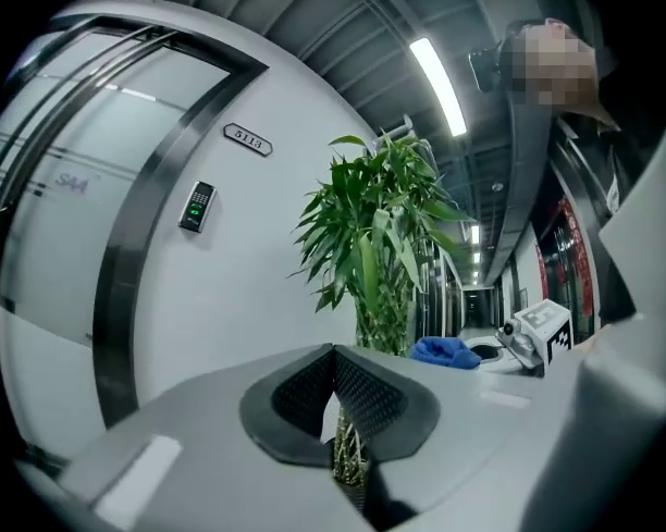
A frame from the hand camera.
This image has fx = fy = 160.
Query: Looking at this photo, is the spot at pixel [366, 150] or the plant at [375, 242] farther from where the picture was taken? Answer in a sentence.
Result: Between the plant at [375, 242] and the spot at pixel [366, 150], the one that lies farther from the camera is the spot at pixel [366, 150].
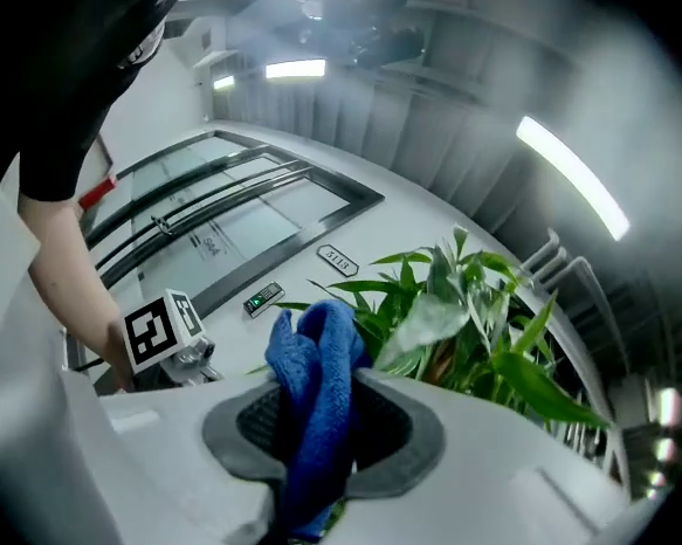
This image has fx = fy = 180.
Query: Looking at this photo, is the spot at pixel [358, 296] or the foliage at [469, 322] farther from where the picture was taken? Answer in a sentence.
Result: Between the foliage at [469, 322] and the spot at pixel [358, 296], the one that lies farther from the camera is the spot at pixel [358, 296].
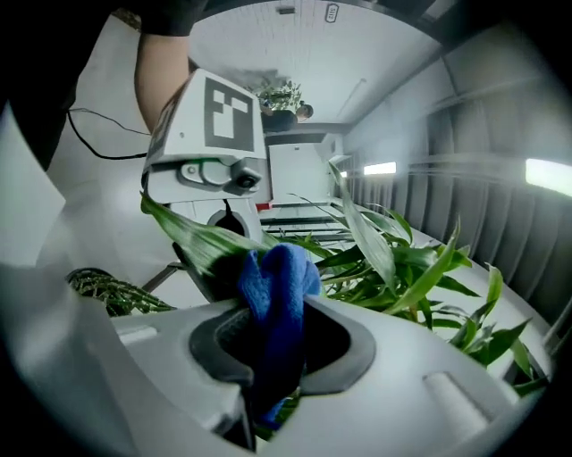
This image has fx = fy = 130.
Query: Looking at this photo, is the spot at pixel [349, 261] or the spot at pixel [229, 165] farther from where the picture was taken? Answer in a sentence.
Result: Between the spot at pixel [229, 165] and the spot at pixel [349, 261], the one that lies farther from the camera is the spot at pixel [349, 261].
